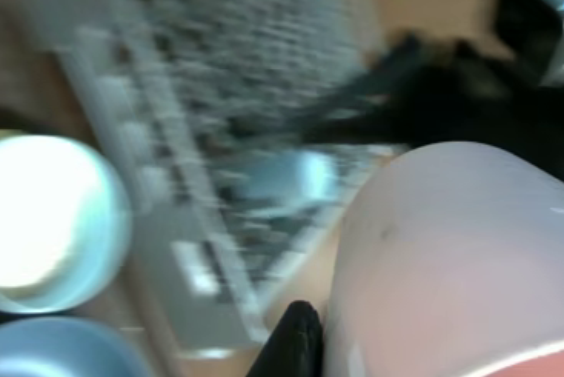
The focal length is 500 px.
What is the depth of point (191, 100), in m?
0.530
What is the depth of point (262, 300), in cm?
55.7
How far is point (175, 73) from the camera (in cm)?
51.7
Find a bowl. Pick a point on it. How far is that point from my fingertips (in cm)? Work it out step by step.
Where the fingertips would meet: at (315, 327), depth: about 9.5 cm
Bowl: at (31, 205), depth: about 36.7 cm
Forward = object depth - fingertip depth = 36.7 - 9.5 = 27.2 cm
Right of the fingertips: about -21.2 cm
Down from the fingertips: about 0.7 cm
Distance = sqrt(forward^2 + right^2 + down^2) = sqrt(27.2^2 + (-21.2)^2 + 0.7^2) = 34.5 cm
